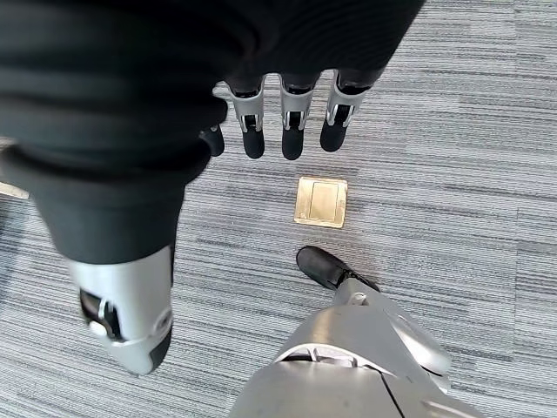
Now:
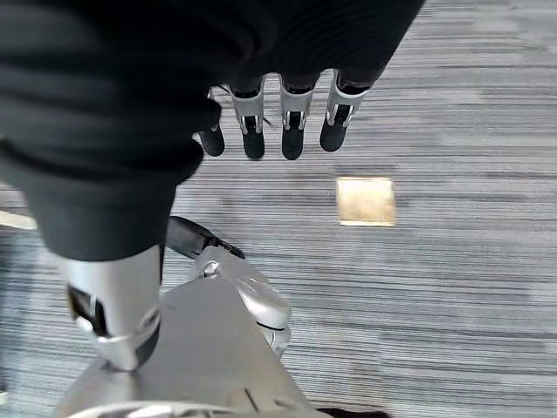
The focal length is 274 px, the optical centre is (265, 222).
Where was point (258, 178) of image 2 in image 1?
[223, 169]
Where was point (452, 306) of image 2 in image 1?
hidden
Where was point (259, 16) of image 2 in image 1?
on the gripper
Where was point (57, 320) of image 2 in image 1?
[36, 280]
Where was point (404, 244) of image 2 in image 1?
[350, 246]
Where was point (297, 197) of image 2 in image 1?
[256, 191]
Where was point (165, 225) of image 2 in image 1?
on the gripper
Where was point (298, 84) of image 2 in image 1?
on the gripper
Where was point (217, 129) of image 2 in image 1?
on the gripper
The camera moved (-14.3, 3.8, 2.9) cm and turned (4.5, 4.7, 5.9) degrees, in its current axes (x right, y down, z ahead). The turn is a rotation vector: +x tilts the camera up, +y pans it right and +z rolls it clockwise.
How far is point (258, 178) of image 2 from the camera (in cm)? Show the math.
Match in image 1: (223, 169)
Lens distortion: small
Without the rotation = (223, 169) rotated by (-4.5, -4.7, -5.9) degrees = (196, 196)
Disparity in x = 196 − 258 = -62 px
Pixels from centre = 196 − 265 = -69 px
Depth = (focal length × move right − pixels from centre × move ahead) / disparity = (274 × (-14.3) − (-69) × 2.9) / (-62) = (-3918.2 − (-200.1)) / (-62) = -3718.1 / (-62) = 60.0 cm
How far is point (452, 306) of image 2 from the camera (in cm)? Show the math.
Match in image 1: hidden, so can't triangulate
Estimated depth ≈ 54.5 cm
